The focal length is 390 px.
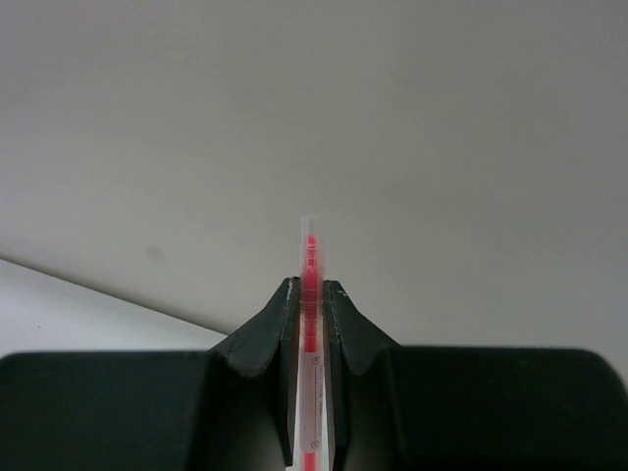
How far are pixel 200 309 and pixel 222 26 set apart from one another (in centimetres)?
27.2

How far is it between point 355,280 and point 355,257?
0.02m

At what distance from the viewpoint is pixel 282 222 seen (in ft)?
0.91

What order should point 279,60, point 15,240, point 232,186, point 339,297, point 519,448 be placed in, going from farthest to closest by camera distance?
point 15,240, point 232,186, point 279,60, point 339,297, point 519,448

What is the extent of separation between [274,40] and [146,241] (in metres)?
0.22

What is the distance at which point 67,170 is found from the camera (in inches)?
12.34

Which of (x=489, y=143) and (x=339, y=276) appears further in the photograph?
(x=339, y=276)

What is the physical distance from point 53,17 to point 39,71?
0.151 feet

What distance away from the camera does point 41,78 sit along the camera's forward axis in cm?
25.9

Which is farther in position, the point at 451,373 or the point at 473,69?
the point at 473,69

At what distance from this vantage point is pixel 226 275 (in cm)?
34.0

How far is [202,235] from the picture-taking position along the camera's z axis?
31.4 centimetres

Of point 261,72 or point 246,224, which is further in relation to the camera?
point 246,224

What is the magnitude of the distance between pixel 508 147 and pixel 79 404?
0.693 ft

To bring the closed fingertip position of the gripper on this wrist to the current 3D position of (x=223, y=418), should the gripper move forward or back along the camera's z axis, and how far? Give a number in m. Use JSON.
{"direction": "back", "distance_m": 0.102}

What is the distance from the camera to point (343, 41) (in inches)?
7.35

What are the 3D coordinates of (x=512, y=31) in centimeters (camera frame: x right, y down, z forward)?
(8.6, -8.6, 16.3)

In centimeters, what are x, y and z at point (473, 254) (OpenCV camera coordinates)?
(10.4, 1.3, 24.5)

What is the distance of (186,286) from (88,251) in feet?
0.36

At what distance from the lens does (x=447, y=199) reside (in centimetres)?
22.5

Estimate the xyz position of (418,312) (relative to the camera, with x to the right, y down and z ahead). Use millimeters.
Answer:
(82, 60, 295)

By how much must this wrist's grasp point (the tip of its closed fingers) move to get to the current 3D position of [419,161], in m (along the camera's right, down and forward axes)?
(0.061, -0.061, 0.066)

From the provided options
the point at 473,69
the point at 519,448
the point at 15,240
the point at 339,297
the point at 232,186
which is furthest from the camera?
the point at 15,240

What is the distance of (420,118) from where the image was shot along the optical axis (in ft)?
0.65

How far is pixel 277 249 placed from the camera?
0.30m

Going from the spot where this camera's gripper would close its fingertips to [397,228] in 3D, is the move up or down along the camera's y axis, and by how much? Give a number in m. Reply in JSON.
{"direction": "up", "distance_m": 0.024}

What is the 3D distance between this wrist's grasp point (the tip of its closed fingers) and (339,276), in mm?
149
